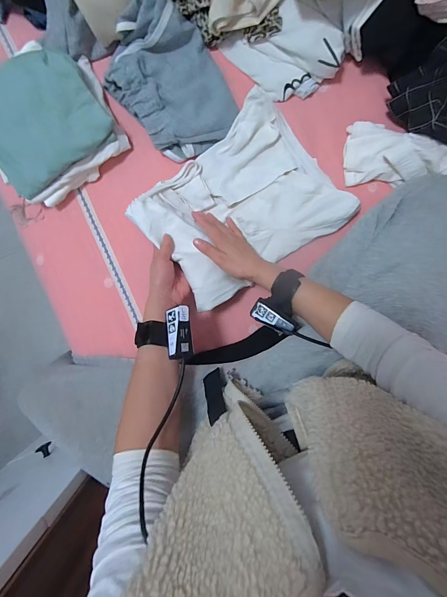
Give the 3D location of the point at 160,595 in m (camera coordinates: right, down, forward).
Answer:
(-0.040, 0.189, 0.224)

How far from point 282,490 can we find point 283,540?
0.096 ft

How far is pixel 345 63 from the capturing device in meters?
0.504

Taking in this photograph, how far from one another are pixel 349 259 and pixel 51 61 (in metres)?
0.590

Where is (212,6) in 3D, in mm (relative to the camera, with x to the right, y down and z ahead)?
(-18, -484, 446)

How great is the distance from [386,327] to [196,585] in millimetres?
300

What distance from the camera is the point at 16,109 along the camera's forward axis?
1.598 feet

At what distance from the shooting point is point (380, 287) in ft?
1.420

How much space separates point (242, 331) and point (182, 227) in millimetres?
219

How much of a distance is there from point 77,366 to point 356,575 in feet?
1.582

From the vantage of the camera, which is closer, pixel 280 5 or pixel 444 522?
pixel 444 522

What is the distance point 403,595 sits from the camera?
0.189m

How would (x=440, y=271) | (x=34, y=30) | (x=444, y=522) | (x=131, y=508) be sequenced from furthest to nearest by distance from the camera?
(x=34, y=30), (x=440, y=271), (x=131, y=508), (x=444, y=522)

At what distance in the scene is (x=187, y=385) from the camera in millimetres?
490

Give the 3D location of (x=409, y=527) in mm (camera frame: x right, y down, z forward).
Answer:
(105, 125, 186)

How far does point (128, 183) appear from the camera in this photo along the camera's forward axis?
22.05 inches

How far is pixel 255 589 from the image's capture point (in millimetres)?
213

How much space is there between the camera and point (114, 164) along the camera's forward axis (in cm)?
55.9

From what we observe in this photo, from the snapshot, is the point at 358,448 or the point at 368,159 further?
the point at 368,159

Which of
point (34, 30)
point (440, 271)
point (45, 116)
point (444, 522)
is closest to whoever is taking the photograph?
point (444, 522)

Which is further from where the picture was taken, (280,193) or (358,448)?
(280,193)

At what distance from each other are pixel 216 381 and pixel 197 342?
4.30 inches

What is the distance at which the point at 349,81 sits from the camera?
511 mm
